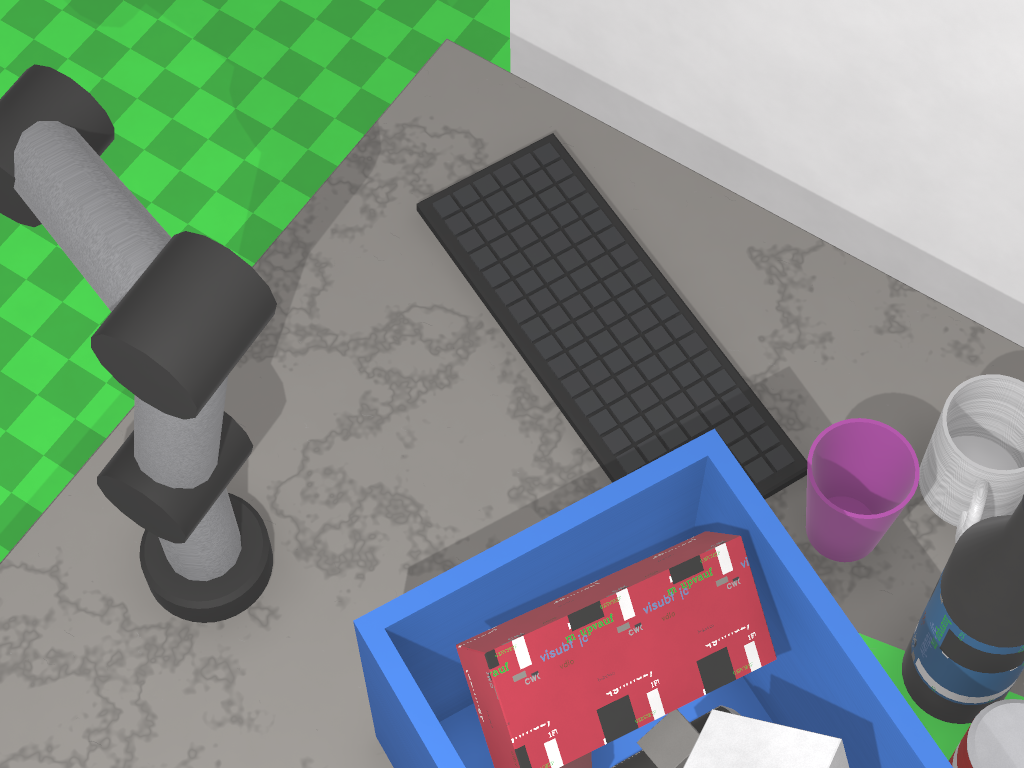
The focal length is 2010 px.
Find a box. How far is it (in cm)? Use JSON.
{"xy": [617, 653], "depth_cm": 120.1}
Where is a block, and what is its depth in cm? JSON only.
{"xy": [670, 741], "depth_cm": 121.3}
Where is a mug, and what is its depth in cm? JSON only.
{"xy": [984, 439], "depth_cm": 151.5}
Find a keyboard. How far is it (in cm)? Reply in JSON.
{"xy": [600, 319], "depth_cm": 155.3}
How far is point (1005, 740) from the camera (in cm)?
128.0
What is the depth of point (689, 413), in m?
1.514
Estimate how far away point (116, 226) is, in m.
1.153
